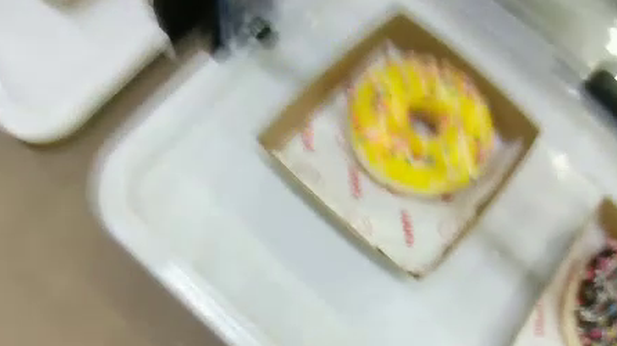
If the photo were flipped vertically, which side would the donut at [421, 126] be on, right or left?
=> right
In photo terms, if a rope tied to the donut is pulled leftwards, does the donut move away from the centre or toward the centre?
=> toward the centre
